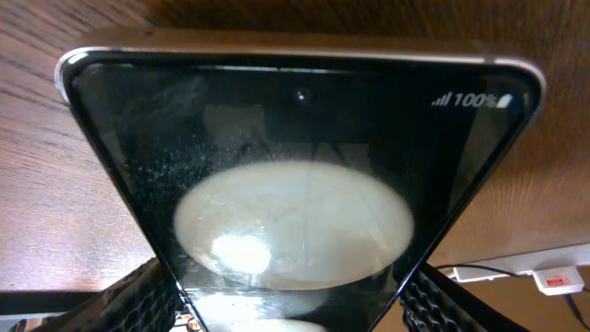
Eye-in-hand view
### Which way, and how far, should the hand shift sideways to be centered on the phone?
2 mm right.

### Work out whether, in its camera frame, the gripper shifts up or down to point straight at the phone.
Up.

